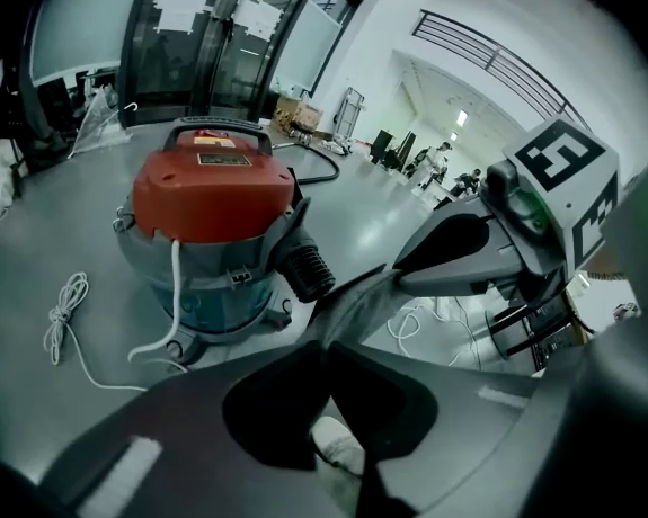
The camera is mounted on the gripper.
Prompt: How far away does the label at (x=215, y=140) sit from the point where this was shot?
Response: 211 millimeters

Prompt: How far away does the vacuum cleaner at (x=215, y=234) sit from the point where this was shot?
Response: 158 millimeters

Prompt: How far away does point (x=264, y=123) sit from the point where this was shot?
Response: 2105 millimeters

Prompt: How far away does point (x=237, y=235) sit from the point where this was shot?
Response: 174 millimeters

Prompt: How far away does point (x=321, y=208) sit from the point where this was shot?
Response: 1096 millimeters

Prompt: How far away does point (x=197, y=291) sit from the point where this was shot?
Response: 177 millimeters

